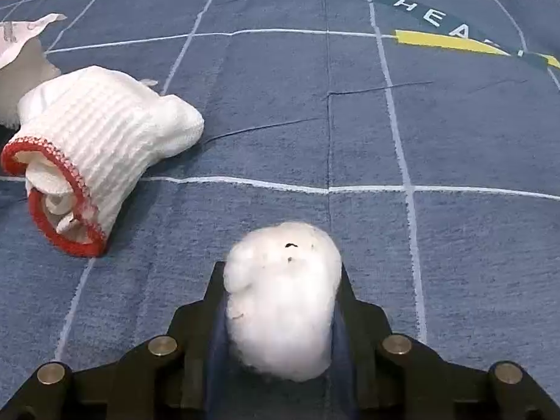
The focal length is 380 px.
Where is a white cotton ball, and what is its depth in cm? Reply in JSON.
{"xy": [282, 275], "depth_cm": 9.4}
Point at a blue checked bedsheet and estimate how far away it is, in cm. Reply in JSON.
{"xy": [496, 151], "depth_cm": 16.0}
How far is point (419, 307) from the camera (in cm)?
11.7
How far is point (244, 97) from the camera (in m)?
0.187
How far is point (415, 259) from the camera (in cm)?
12.8
